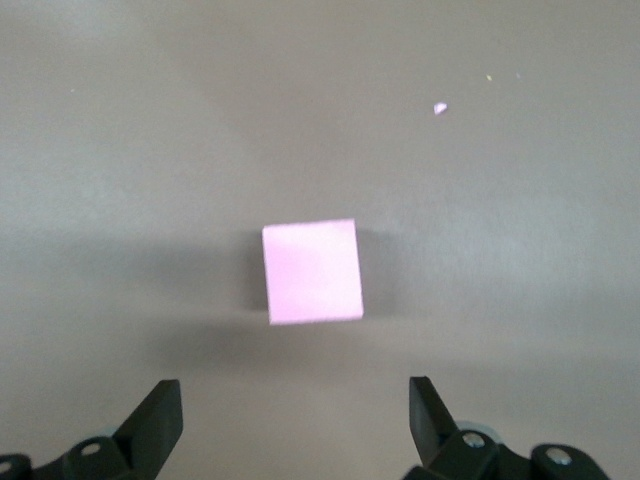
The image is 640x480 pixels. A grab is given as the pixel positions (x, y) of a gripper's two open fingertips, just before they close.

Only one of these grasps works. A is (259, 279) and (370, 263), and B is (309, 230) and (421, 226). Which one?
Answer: A

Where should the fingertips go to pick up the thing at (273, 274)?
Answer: [[258, 274], [370, 265]]

